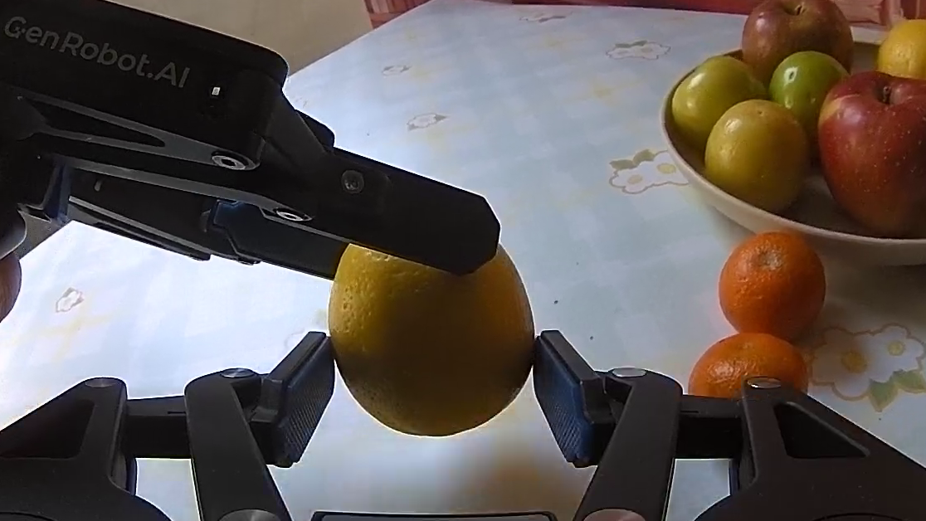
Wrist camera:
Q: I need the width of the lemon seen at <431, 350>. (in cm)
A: 4.4
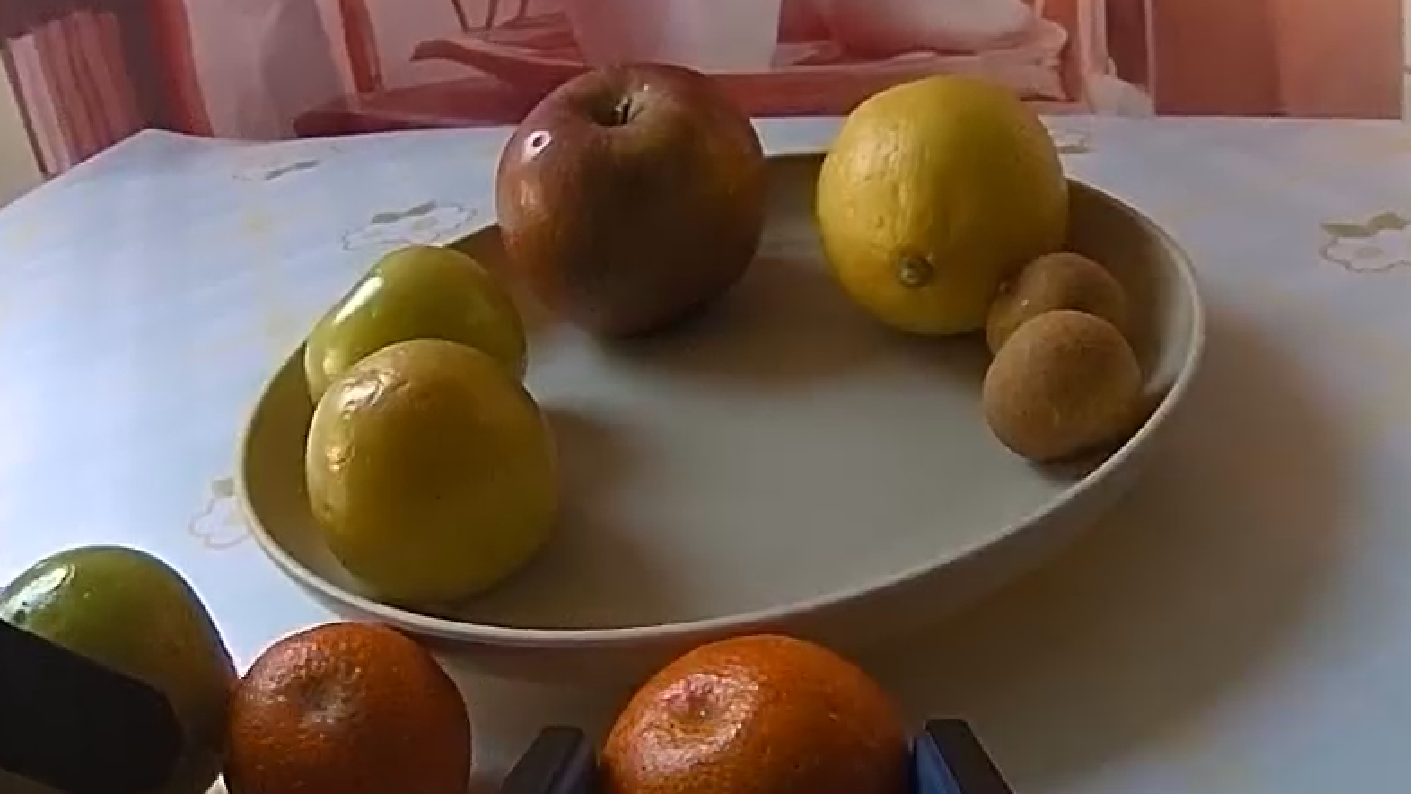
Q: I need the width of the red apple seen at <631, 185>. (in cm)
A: 6.3
